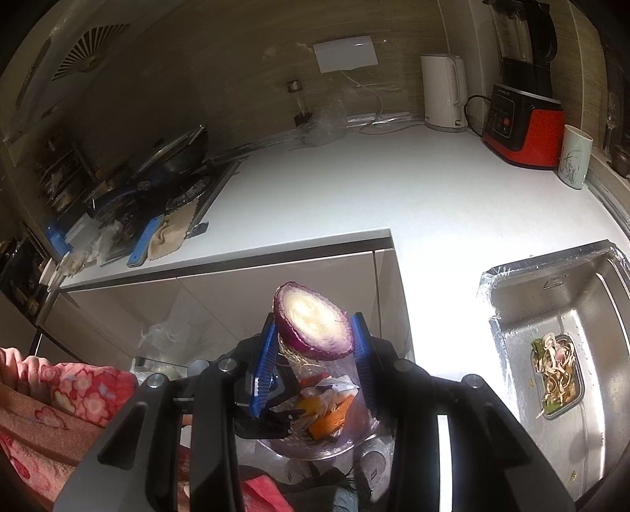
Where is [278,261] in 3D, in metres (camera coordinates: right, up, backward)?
(-0.066, -0.005, -0.446)

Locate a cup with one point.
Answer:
(573, 158)

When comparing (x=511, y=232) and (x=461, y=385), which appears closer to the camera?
(x=461, y=385)

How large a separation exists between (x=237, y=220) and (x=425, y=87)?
2.220 feet

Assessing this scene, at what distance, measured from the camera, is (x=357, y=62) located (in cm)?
55.7

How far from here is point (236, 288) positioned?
20.00 inches

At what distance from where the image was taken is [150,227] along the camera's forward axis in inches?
21.98

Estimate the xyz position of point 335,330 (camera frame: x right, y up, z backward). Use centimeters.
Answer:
(1.0, -3.6, -11.7)

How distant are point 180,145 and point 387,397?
676 millimetres

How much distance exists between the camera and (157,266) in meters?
0.47

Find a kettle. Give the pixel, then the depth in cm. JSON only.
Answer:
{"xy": [443, 93], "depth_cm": 50.7}

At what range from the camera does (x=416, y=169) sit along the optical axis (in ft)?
1.52

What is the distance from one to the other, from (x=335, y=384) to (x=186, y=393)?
1.780ft

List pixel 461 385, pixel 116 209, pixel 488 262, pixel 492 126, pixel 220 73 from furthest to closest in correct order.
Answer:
pixel 116 209 → pixel 220 73 → pixel 492 126 → pixel 488 262 → pixel 461 385

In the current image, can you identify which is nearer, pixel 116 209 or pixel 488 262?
pixel 488 262

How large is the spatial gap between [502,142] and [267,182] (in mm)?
606

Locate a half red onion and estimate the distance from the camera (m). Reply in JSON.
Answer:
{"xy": [313, 327], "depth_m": 0.113}

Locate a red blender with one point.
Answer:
(520, 110)

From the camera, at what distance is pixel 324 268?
1.453ft

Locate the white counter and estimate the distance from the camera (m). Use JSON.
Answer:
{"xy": [354, 189], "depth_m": 0.458}

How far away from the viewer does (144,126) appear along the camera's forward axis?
73.1 centimetres

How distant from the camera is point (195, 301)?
1.869 feet

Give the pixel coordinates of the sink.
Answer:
[524, 331]
